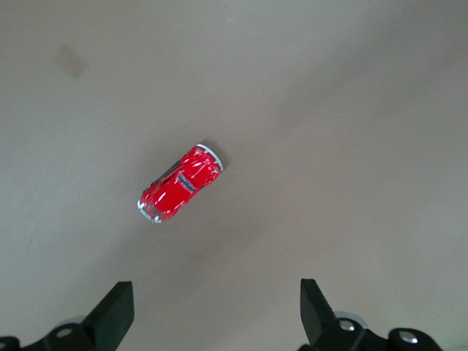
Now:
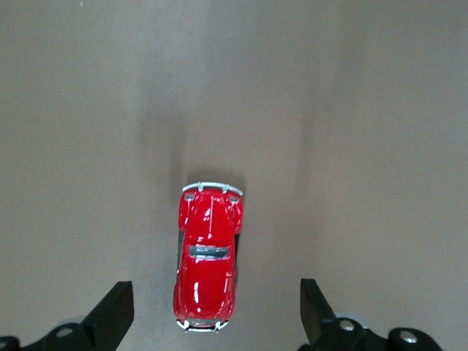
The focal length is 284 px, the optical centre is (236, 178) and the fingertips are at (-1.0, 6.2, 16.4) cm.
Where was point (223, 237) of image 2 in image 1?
[198, 182]
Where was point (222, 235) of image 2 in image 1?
[198, 181]
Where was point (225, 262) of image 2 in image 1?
[188, 194]
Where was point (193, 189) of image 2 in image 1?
[202, 149]
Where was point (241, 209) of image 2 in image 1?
[216, 177]
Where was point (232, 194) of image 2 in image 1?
[217, 167]
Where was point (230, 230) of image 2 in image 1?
[203, 182]
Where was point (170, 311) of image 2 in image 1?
[140, 192]
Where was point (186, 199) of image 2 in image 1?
[195, 151]
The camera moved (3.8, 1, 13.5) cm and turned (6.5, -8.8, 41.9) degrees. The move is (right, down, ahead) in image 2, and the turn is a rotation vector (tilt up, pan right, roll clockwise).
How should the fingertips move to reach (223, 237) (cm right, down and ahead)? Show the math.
Match in image 1: (198, 182)
Lens distortion: small
With the camera's turn undone = (198, 182) rotated by (-6.5, 8.8, -41.9) degrees = (262, 221)
Parallax in x = 262 - 223 = 39 px
Pixels from centre = 262 - 236 = 26 px
Depth = (focal length · move right - pixels from centre · move ahead) / parallax = (284 · 3.8 - 26 · 13.5) / 39 = (1079.2 - 351) / 39 = 728.2 / 39 = 18.7 cm
Right of the camera = (x - centre x) · depth / focal length = (223 - 236) · 18.7 / 284 = -0.9 cm
Down from the camera = (y - centre y) · depth / focal length = (237 - 178) · 18.7 / 284 = 3.9 cm
From the fingertips = (right, down, depth) - fingertips = (-0.9, 3.9, 18.7) - (-1.0, 6.2, 16.4) = (0.1, -2.3, 2.3) cm
Is that point where the fingertips would close? no
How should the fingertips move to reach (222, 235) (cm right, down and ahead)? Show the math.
Match in image 1: (198, 181)
Lens distortion: small
With the camera's turn undone = (198, 181) rotated by (-6.5, 8.8, -41.9) degrees = (261, 220)
Parallax in x = 261 - 222 = 39 px
Pixels from centre = 261 - 236 = 25 px
Depth = (focal length · move right - pixels from centre · move ahead) / parallax = (284 · 3.8 - 25 · 13.5) / 39 = (1079.2 - 337.5) / 39 = 741.7 / 39 = 19.0 cm
Right of the camera = (x - centre x) · depth / focal length = (222 - 236) · 19.0 / 284 = -0.9 cm
Down from the camera = (y - centre y) · depth / focal length = (235 - 178) · 19.0 / 284 = 3.8 cm
From the fingertips = (right, down, depth) - fingertips = (-0.9, 3.8, 19.0) - (-1.0, 6.2, 16.4) = (0.1, -2.4, 2.6) cm
Is that point where the fingertips would close? no
